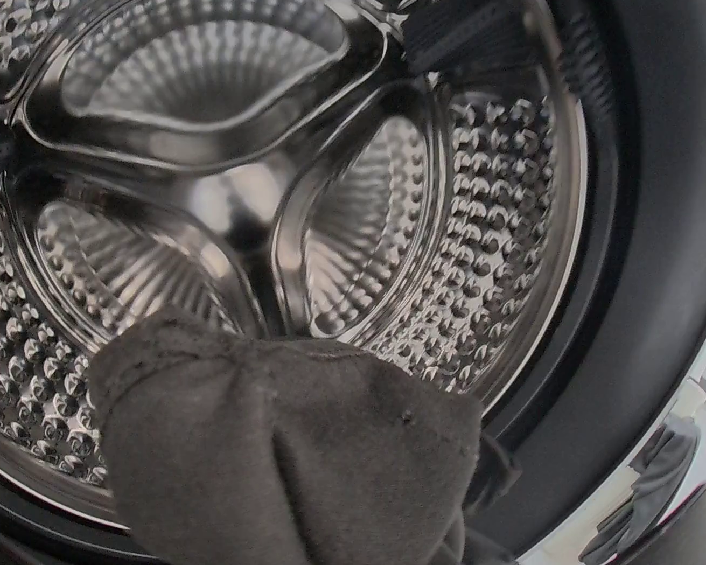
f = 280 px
A straight line from the spot at <430, 219> to the steel drum @ <235, 125> would be 26.2 centimetres long.
Comparing the spot at <275, 291> with the spot at <156, 128>, the nearer to the camera is the spot at <156, 128>.
Seen from the camera, the spot at <274, 69> lies at a depth of 21.4 centimetres.
